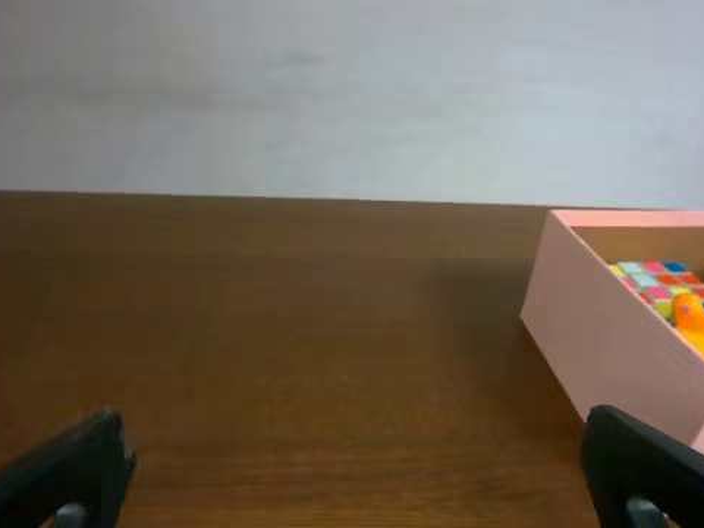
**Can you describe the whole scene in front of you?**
A dark brown wooden table stretches out in front of a plain pale wall, and most of it is empty. At the right edge is a pink open box holding a multicoloured checkered item and an orange and yellow toy that looks like a duck. Two black gripper fingers show at the bottom corners.

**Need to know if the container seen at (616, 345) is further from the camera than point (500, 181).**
no

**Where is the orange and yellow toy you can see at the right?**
inside the pink box

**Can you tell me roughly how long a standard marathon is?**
A marathon is about 42.2 kilometres long.

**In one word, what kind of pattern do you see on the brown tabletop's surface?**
woodgrain

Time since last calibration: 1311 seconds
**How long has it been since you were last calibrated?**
1311 seconds

